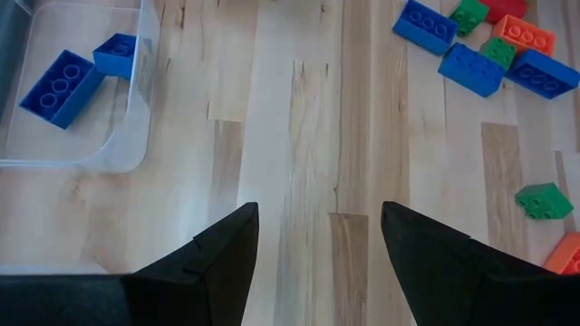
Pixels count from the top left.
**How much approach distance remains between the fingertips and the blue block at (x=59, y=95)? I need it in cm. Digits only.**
16.7

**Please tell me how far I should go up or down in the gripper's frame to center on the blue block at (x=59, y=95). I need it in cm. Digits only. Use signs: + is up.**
2.6

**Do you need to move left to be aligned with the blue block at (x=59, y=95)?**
Yep.

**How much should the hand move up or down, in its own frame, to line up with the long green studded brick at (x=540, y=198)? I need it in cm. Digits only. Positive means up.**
-7.4

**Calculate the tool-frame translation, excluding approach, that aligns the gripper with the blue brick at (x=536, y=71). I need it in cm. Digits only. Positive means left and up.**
[-26.1, 4.3]

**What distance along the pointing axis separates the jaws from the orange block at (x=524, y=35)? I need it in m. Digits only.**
0.276

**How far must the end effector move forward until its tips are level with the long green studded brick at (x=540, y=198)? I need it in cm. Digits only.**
16.5

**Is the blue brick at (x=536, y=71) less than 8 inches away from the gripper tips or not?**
Nope.

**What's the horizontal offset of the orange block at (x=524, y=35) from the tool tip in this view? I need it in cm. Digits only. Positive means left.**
-26.0

